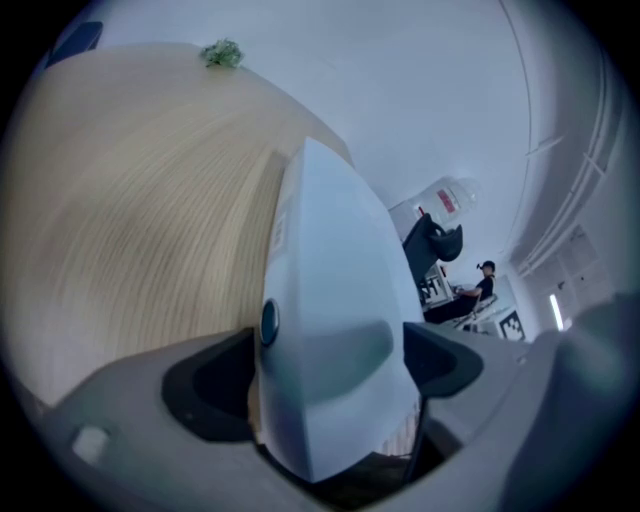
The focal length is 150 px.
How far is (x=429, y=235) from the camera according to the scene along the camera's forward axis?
722 millimetres

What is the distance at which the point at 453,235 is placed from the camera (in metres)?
0.65

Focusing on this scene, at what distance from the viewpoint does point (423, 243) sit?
73.8cm

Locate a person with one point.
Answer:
(487,280)

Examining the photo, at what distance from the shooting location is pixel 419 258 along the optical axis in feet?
2.54

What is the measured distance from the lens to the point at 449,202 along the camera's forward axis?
2.525 ft

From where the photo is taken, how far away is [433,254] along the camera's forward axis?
788 mm

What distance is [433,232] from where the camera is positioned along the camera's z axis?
72.0cm
